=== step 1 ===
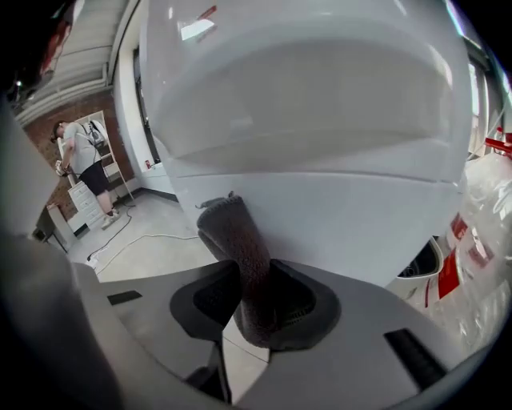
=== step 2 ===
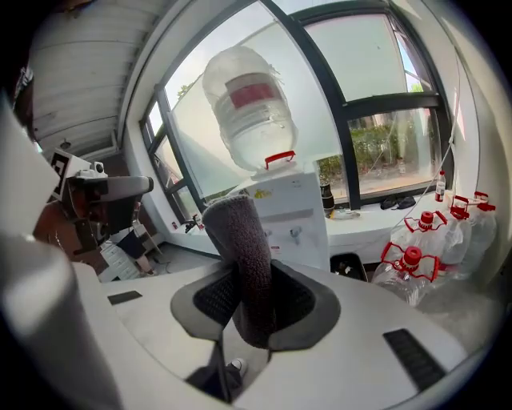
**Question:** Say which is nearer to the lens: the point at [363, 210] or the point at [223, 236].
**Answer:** I'd say the point at [223, 236].

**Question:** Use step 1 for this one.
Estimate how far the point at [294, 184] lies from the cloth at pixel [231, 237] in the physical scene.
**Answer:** Roughly 7.5 cm.

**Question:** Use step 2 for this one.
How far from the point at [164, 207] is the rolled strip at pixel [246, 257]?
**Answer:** It comes to 253.8 cm.

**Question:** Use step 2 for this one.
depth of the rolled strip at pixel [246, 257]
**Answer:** About 8.9 cm from the camera.

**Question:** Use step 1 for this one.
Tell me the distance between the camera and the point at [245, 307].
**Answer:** 8.8 cm, roughly.

